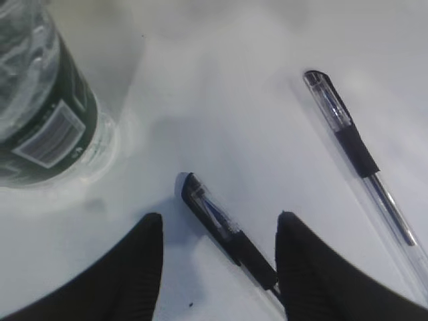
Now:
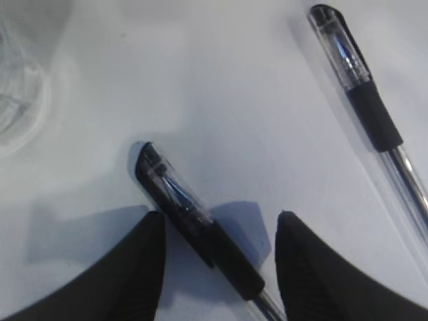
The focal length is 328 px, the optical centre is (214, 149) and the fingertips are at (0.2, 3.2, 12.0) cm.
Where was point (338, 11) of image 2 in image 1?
[325, 75]
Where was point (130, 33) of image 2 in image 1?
[174, 92]
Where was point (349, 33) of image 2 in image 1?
[334, 90]
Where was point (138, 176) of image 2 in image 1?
[184, 198]
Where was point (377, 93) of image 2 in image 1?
[358, 134]
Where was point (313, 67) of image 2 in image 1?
[309, 114]
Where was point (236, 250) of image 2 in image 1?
[257, 252]
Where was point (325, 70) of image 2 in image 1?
[318, 116]
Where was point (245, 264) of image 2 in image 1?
[264, 263]
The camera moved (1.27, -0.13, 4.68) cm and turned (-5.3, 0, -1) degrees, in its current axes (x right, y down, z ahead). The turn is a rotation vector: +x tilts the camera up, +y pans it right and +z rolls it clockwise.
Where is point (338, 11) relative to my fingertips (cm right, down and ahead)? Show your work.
Match in image 1: (325, 75)
Lens distortion: small
With the camera's turn undone = (325, 75) rotated by (5.3, 0, 1) degrees = (329, 44)
Parallax in y = 44 − 11 = 33 px
Pixels from centre = 44 − 149 = -105 px
Depth = (focal length × move down − pixels from centre × move ahead) / parallax = (328 × (-0.13) − (-105) × 4.68) / 33 = (-42.64 − (-491.4)) / 33 = 448.76 / 33 = 13.6 cm
Right of the camera = (x − centre x) × depth / focal length = (338 − 214) × 13.6 / 328 = 5.1 cm
Down from the camera = (y − centre y) × depth / focal length = (11 − 149) × 13.6 / 328 = -5.7 cm
From the fingertips = (right, down, depth) − fingertips = (5.1, -5.7, 13.6) − (0.2, 3.2, 12.0) = (4.9, -8.9, 1.6) cm
Would closing now pinch that exact spot? no
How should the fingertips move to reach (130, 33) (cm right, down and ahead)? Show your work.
Match in image 1: (174, 92)
Lens distortion: small
With the camera's turn undone = (174, 92) rotated by (5.3, 0, 1) degrees = (174, 59)
Parallax in x = 174 − 130 = 44 px
Pixels from centre = 174 − 214 = -40 px
Depth = (focal length × move right − pixels from centre × move ahead) / parallax = (328 × 1.27 − (-40) × 4.68) / 44 = (416.56 − (-187.2)) / 44 = 603.76 / 44 = 13.7 cm
Right of the camera = (x − centre x) × depth / focal length = (130 − 214) × 13.7 / 328 = -3.5 cm
Down from the camera = (y − centre y) × depth / focal length = (33 − 149) × 13.7 / 328 = -4.8 cm
From the fingertips = (right, down, depth) − fingertips = (-3.5, -4.8, 13.7) − (0.2, 3.2, 12.0) = (-3.7, -8.0, 1.7) cm
Would closing now pinch that exact spot? no
